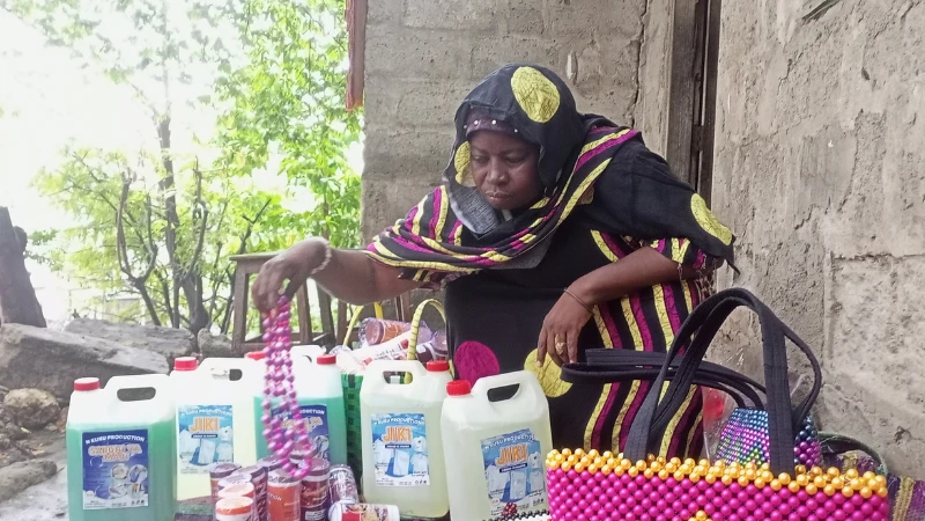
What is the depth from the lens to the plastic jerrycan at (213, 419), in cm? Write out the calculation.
Opposite edges: (206, 358), (208, 496)
Actual size parallel to the image plane ~ 27.3 cm
Apparent size = sqrt((208 - 206)**2 + (496 - 358)**2) = 138 px
Focal length ~ 690 px
Depth = focal length * actual size / apparent size = 690 * 27.3 / 138 = 136.5 cm
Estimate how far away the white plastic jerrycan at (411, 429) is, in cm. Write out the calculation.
Opposite edges: (406, 359), (403, 517)
Actual size parallel to the image plane ~ 29.3 cm
Apparent size = sqrt((406 - 403)**2 + (517 - 359)**2) = 158 px
Depth = focal length * actual size / apparent size = 690 * 29.3 / 158 = 128.0 cm
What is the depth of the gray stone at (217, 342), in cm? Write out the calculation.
Opposite edges: (200, 354), (242, 353)
Actual size parallel to the image plane ~ 33.4 cm
Apparent size = sqrt((242 - 200)**2 + (354 - 353)**2) = 42 px
Depth = focal length * actual size / apparent size = 690 * 33.4 / 42 = 548.7 cm
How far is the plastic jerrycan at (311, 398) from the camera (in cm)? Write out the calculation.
Opposite edges: (316, 345), (316, 456)
Actual size parallel to the image plane ~ 21.9 cm
Apparent size = 456 - 345 = 111 px
Depth = focal length * actual size / apparent size = 690 * 21.9 / 111 = 136.1 cm
